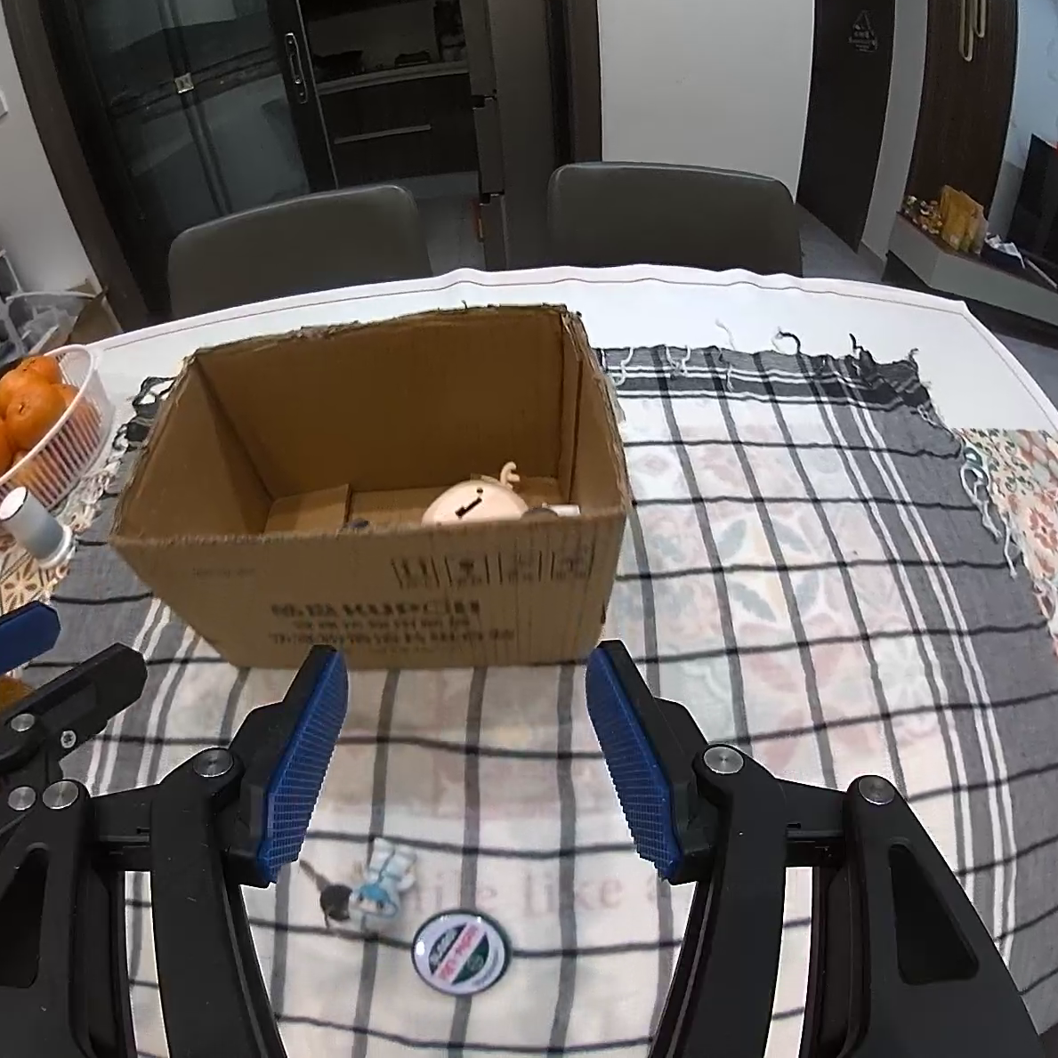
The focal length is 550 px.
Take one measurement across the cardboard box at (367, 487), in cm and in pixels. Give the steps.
True span ≈ 19.7 cm
Opposite edges: (361, 325), (375, 666)
Apparent span = sqrt((375 - 361)^2 + (666 - 325)^2) = 341 px
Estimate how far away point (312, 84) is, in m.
1.07
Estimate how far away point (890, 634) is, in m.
0.29
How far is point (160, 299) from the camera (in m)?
1.60
